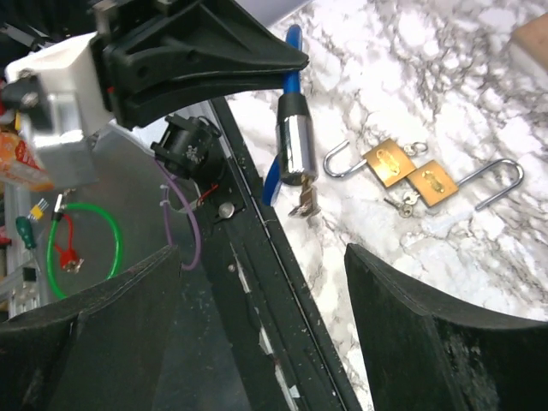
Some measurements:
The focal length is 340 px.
By my estimate, point [229, 17] is 23.1 cm from the camera.
The distance from the camera to point [467, 92] is 50.4 cm.
Between point [518, 277] and point [335, 128], the one more in the foreground is point [518, 277].
The estimated depth of point [205, 374] from the camera is 51.7 cm.
Point [518, 277] and point [467, 92] sit about 27.8 cm from each other.
The camera's distance to point [247, 122] comes out to 63.8 cm.
